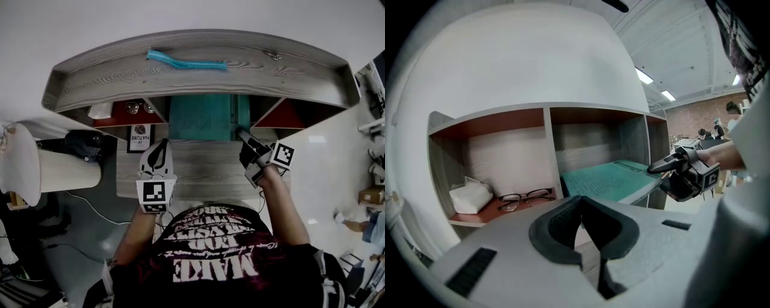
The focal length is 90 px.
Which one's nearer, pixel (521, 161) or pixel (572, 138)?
pixel (521, 161)
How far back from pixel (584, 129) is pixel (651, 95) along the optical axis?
236.8 cm
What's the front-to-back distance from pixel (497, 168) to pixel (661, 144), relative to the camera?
18.1 cm
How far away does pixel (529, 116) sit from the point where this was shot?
16.9 cm
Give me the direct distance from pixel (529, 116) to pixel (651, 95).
450.2 cm
